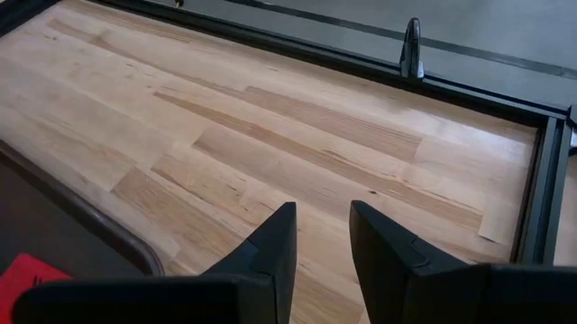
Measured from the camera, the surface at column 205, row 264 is 10.3 in away.
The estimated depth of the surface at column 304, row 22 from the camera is 70.0 in.
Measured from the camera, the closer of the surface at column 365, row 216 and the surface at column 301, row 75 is the surface at column 365, row 216.
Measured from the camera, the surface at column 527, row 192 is 10.2 in away.
